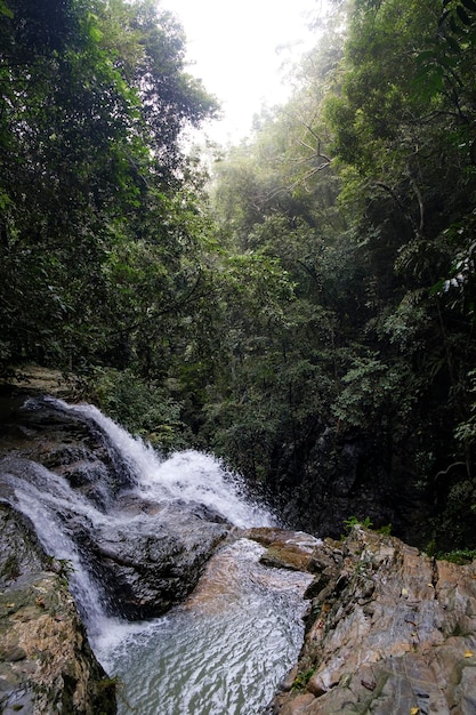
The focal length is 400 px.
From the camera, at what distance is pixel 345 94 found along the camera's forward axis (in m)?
7.34

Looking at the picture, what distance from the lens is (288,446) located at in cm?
1129

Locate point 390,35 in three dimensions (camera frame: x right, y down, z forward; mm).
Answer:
(2456, -5160, 6383)

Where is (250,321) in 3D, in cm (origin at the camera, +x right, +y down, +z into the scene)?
(37, -106, 1170)

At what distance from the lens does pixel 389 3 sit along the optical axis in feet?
20.1

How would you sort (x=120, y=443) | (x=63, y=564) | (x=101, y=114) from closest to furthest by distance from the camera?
1. (x=63, y=564)
2. (x=101, y=114)
3. (x=120, y=443)

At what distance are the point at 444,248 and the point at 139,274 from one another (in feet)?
18.0

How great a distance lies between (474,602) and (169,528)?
4388 millimetres

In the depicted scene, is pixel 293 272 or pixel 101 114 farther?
pixel 293 272

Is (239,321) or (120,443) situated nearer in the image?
(120,443)

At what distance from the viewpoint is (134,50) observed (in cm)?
879

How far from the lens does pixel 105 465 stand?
22.6 ft

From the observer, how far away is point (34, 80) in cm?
472

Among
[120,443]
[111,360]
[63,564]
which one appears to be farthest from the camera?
[111,360]

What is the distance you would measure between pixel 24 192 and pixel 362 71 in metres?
5.93

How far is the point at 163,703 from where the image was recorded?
9.78 feet

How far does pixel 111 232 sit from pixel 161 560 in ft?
14.3

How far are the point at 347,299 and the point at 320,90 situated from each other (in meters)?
6.41

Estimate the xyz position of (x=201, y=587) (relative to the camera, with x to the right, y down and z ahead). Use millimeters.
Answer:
(-445, 2805, 4848)

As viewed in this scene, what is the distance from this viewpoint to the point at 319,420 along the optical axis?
10.7 metres

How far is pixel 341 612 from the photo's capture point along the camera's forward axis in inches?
111

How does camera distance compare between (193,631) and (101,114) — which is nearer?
(193,631)

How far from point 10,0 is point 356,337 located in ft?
30.6
